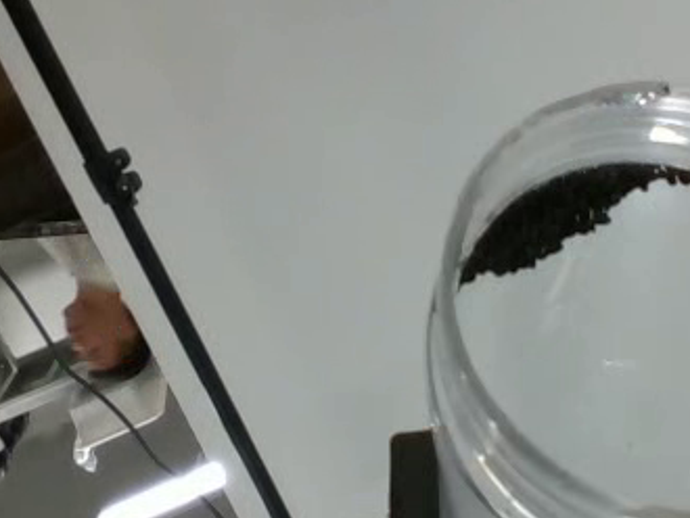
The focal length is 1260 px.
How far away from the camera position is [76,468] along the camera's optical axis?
12.824 feet

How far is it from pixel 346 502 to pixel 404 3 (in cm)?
49.3

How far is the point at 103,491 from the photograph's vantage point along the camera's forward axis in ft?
12.659

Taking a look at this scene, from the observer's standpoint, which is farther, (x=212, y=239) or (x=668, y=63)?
(x=212, y=239)

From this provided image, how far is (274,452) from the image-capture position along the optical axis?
1237mm

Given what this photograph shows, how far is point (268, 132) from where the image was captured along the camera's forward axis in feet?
3.684

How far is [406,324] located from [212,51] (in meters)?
0.300

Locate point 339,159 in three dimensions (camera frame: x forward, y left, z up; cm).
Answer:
(112.3, 0.4, 8.8)

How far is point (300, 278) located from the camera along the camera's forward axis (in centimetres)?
116.7

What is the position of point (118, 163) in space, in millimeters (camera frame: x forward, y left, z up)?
(915, 160, 67)

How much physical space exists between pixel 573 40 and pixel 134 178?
1.288ft

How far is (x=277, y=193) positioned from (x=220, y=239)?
7.0 cm

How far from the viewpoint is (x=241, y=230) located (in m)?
1.157

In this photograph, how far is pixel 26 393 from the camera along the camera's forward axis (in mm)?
3956

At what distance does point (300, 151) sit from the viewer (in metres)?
1.125

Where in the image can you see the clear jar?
[674, 347]
